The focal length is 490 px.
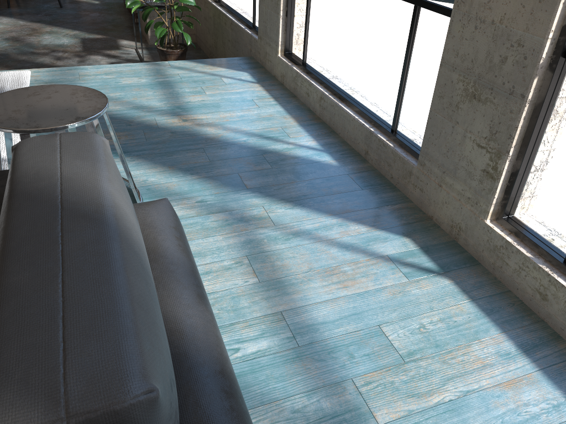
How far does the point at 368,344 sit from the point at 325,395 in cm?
25

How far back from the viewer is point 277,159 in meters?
2.58

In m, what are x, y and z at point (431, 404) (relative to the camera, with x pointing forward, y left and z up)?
(1.38, -0.42, -0.54)

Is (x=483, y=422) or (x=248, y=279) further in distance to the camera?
(x=248, y=279)

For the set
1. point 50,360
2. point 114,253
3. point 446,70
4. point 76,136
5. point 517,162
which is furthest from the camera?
point 446,70

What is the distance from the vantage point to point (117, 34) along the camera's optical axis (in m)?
6.23

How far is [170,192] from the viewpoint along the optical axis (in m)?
2.25

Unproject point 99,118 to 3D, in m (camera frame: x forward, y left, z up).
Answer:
(2.90, 1.09, 0.55)

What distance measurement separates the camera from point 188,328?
106 cm

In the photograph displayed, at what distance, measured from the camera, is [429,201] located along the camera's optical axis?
7.11 feet

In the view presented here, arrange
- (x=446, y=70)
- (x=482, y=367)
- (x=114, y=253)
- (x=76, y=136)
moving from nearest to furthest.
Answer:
(x=114, y=253) → (x=76, y=136) → (x=482, y=367) → (x=446, y=70)

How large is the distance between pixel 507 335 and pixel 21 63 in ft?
17.3

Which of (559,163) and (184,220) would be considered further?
(184,220)

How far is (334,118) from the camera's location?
290 centimetres

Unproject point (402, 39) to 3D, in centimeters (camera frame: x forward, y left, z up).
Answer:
(228, -56, 80)

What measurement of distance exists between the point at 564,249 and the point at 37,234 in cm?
159

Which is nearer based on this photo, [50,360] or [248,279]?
[50,360]

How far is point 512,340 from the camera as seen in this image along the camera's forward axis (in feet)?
5.22

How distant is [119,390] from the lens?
1.90 feet

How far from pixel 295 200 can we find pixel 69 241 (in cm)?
151

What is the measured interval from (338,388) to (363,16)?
1.94m

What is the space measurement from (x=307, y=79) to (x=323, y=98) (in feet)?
0.87

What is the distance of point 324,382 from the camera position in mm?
1418
